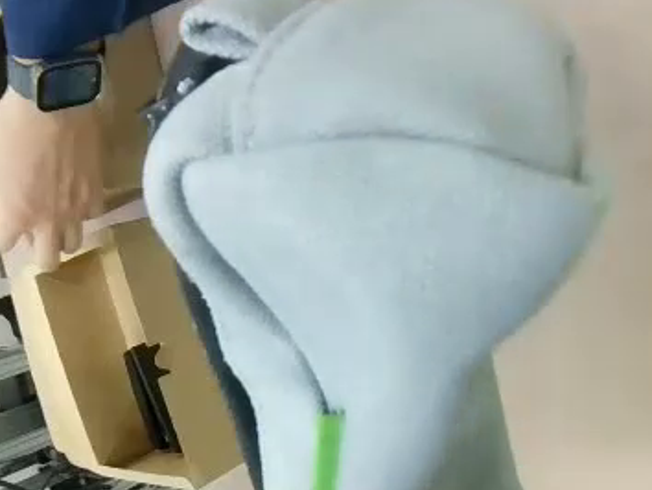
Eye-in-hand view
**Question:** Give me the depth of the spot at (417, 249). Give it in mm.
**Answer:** It's 87 mm away.

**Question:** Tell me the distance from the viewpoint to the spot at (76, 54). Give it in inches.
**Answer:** Its depth is about 14.0 in.

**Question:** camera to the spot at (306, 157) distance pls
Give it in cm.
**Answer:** 8.9 cm.

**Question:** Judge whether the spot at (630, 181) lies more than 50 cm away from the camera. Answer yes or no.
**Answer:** No.

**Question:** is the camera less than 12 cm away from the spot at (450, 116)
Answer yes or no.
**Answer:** Yes.

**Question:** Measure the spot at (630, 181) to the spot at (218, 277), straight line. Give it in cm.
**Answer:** The distance is about 30.9 cm.

